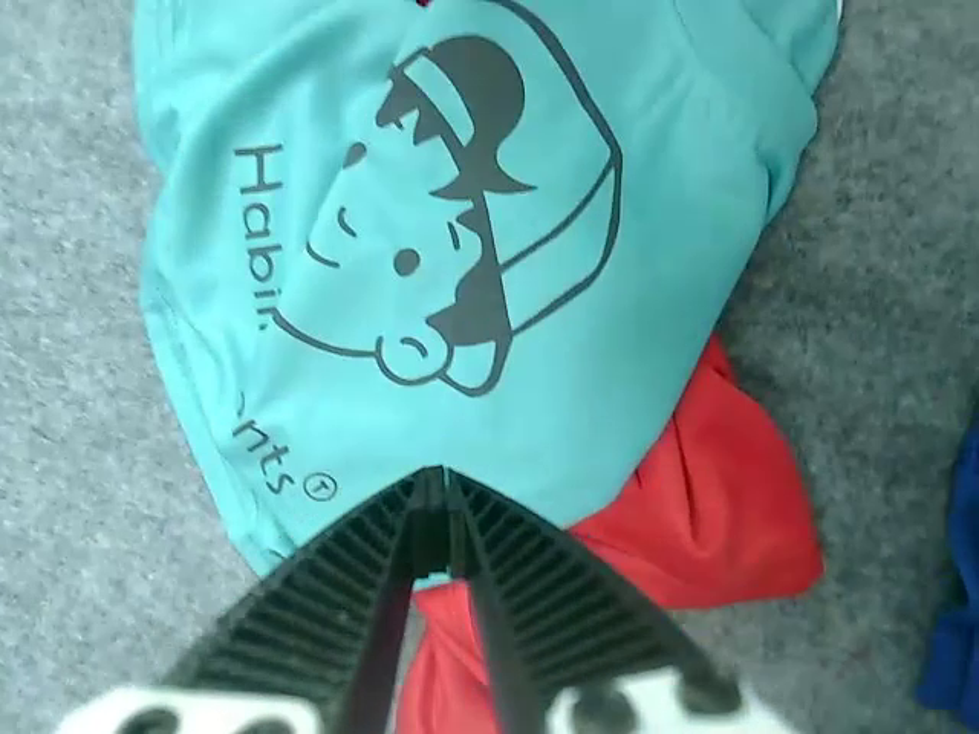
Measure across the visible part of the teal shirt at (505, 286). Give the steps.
Actual size ≈ 21.7 cm
Edges: (143, 286), (731, 286)
Size in pixels = 731 − 143 = 588 px
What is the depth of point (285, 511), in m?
0.247
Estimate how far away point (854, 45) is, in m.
0.251
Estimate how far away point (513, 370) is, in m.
0.223
